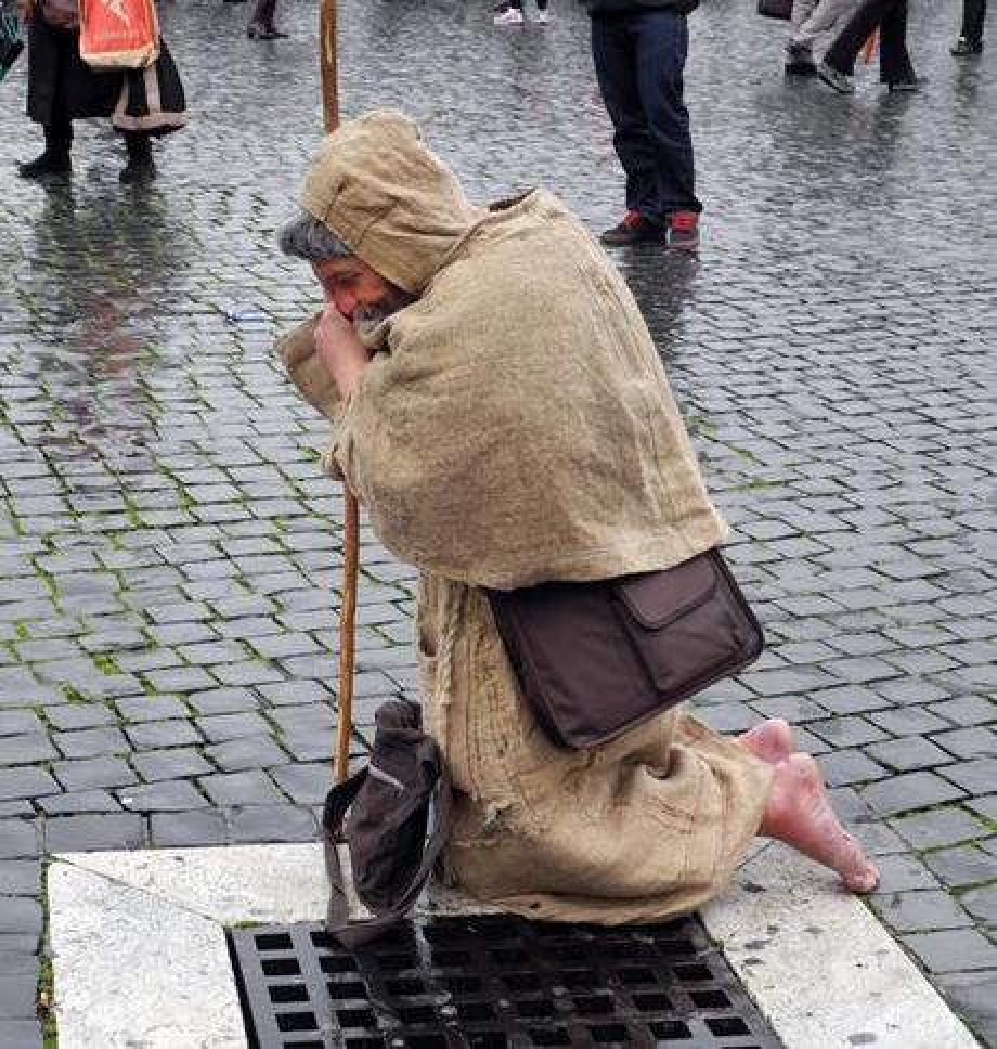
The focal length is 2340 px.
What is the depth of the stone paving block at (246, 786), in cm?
447.3
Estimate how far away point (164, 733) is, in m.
4.71
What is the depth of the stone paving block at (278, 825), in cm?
432.4
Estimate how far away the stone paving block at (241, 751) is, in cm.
463.7
